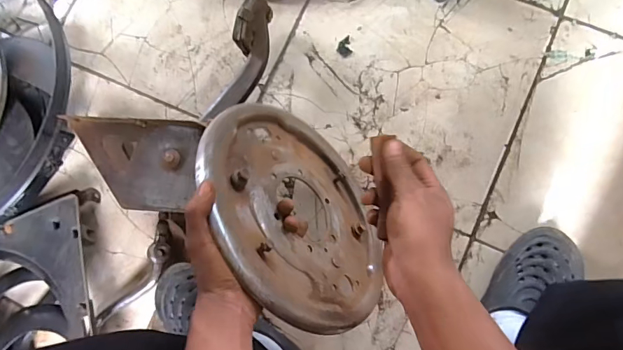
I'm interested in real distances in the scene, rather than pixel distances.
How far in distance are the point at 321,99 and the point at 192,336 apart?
0.428m

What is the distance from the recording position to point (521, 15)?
64.9 cm

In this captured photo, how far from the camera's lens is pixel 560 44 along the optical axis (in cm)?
64.1

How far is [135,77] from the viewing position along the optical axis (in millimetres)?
698

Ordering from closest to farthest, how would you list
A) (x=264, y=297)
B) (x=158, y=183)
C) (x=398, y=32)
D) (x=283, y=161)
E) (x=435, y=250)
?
1. (x=435, y=250)
2. (x=264, y=297)
3. (x=283, y=161)
4. (x=158, y=183)
5. (x=398, y=32)

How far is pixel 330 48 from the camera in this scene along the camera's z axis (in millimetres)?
675

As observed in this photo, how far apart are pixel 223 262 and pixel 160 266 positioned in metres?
0.285

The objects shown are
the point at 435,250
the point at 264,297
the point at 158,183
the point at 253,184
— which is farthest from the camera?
the point at 158,183

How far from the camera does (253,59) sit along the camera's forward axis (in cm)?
61.1

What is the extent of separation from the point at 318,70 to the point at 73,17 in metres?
0.443

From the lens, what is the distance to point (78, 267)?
23.17 inches

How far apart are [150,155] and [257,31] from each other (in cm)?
24.6

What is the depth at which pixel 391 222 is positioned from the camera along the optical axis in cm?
34.9

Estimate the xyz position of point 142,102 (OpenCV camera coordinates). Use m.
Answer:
(-0.284, -0.122, 0.690)

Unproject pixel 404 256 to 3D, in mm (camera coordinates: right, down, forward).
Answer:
(77, 67, 332)

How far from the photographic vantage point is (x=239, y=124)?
1.636 ft

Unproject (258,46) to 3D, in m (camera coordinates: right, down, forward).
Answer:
(-0.080, -0.196, 0.624)

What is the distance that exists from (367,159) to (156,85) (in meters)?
0.453

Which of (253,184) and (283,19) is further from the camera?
(283,19)

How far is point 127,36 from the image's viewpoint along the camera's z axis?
2.325 feet

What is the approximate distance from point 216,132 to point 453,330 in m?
0.303

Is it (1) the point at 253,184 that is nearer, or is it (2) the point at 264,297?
(2) the point at 264,297

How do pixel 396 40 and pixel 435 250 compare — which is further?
pixel 396 40
